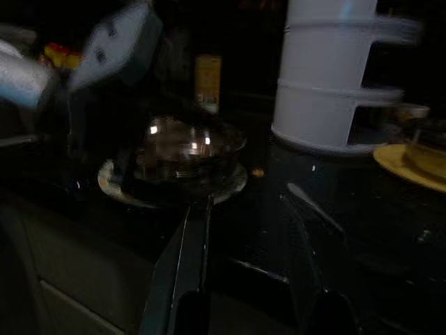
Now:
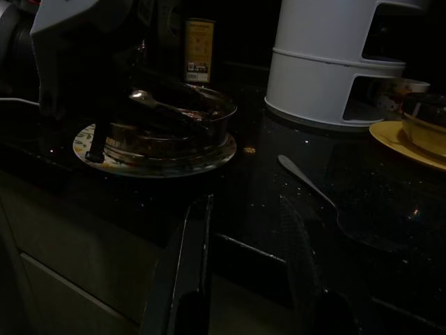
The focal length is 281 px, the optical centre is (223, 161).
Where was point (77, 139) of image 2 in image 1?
[101, 173]
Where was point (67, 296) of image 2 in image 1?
[85, 324]
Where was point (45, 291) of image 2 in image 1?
[63, 319]
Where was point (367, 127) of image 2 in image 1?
[371, 151]
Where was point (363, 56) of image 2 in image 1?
[362, 87]
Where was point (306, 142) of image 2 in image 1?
[314, 168]
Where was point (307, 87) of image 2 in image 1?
[311, 116]
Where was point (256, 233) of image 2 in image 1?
[269, 257]
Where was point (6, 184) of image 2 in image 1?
[32, 215]
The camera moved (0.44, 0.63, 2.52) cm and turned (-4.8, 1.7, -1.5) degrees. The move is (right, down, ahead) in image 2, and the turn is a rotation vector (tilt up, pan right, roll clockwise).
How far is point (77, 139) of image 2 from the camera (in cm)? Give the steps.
Same point in image 1: (101, 173)
Lens distortion: small
With the camera's turn undone = (101, 173) rotated by (4.8, -1.7, 1.5) degrees = (91, 146)
Disparity in x = 91 - 77 = 14 px
Pixels from centre = 91 - 223 = -132 px
Depth = (focal length * move right - pixels from centre * move ahead) / disparity = (281 * 0.44 - (-132) * 2.52) / 14 = (123.64 - (-332.64)) / 14 = 456.28 / 14 = 32.6 cm
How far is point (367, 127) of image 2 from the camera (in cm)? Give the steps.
Same point in image 1: (371, 151)
Lens distortion: small
With the camera's turn undone = (371, 151) rotated by (4.8, -1.7, 1.5) degrees = (362, 131)
Disparity in x = 362 - 367 = -5 px, too small to triangulate
Depth by eye ~ 49.3 cm
